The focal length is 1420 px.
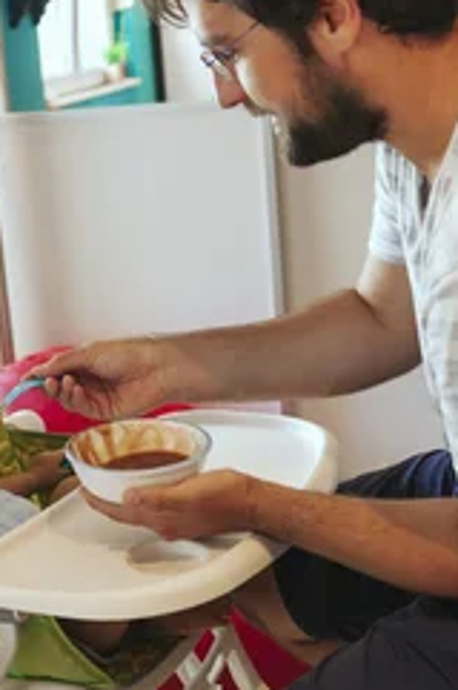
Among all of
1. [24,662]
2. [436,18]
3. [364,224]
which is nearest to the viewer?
[436,18]

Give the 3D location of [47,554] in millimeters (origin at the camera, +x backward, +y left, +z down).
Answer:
(-1586, 204, 234)

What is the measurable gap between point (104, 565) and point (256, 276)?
1.66 m

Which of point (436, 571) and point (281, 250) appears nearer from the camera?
point (436, 571)

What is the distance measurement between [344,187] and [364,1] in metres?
1.69

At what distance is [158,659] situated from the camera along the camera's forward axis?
1815 millimetres

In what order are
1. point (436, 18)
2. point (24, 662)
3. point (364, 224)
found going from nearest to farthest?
1. point (436, 18)
2. point (24, 662)
3. point (364, 224)

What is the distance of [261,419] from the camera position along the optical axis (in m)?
1.95

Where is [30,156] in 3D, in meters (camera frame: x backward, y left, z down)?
(-3.15, 0.45, -0.42)

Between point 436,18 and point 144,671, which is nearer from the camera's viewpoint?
point 436,18

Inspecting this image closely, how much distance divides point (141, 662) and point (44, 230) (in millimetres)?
1559

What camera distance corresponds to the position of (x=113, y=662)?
1780mm

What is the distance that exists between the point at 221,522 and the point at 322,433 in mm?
396

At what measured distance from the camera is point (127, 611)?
56.3 inches

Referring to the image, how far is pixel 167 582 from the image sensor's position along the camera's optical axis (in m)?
1.44

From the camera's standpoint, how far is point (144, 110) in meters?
3.09

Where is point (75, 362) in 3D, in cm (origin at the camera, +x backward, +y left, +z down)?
(-179, 19, 2)

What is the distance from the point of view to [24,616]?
1.65 meters

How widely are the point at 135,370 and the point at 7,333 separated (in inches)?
50.2

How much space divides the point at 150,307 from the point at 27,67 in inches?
23.7

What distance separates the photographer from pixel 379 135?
4.82 ft

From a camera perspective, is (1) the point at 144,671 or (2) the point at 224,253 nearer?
(1) the point at 144,671
